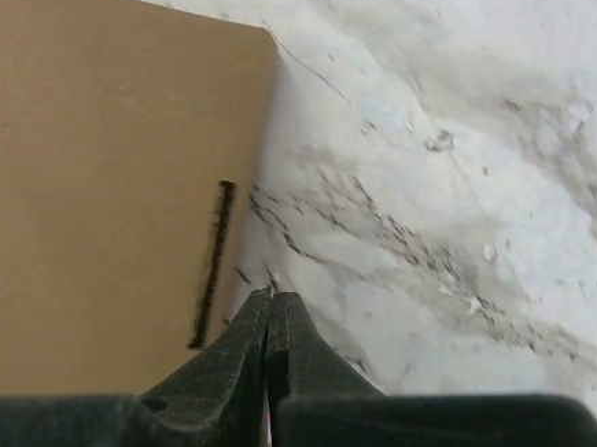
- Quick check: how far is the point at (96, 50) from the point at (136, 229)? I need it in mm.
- Best guess: 51 mm.
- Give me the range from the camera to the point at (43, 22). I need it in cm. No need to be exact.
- 15 cm.
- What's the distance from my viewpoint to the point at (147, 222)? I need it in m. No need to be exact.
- Roughly 0.16 m.
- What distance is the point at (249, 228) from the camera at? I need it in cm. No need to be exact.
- Roughly 18 cm.
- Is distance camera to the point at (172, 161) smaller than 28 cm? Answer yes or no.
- Yes.
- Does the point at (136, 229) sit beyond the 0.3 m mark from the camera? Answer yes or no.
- No.
